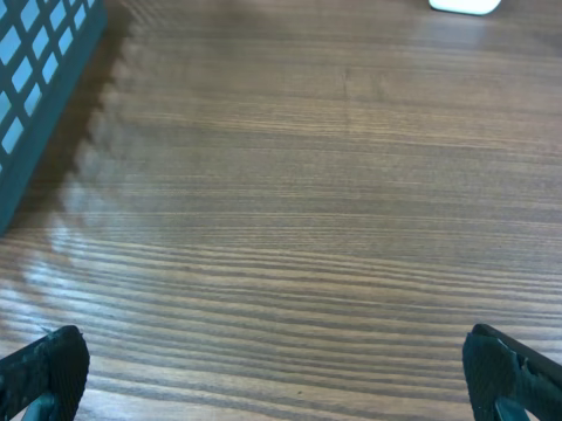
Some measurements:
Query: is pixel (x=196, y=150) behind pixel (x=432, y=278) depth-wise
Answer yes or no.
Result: yes
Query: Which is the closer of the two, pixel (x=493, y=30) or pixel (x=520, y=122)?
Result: pixel (x=520, y=122)
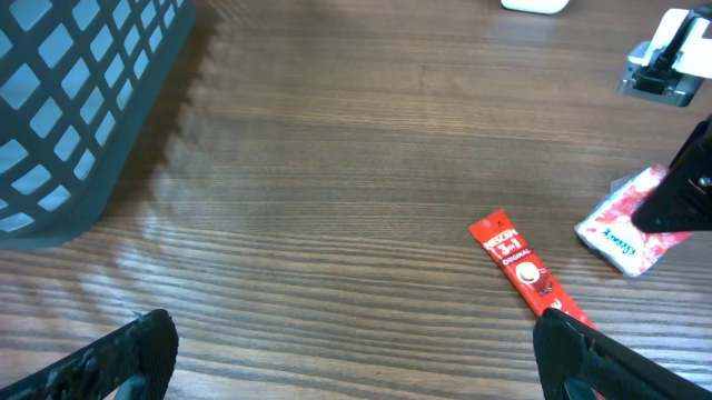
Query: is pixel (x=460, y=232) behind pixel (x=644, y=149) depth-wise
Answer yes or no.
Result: no
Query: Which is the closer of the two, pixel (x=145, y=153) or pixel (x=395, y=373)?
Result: pixel (x=395, y=373)
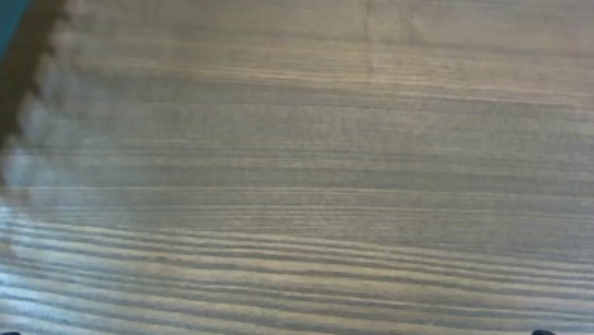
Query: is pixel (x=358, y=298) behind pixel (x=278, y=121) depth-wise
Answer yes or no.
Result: no
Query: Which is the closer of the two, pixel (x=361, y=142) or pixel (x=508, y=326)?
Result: pixel (x=508, y=326)
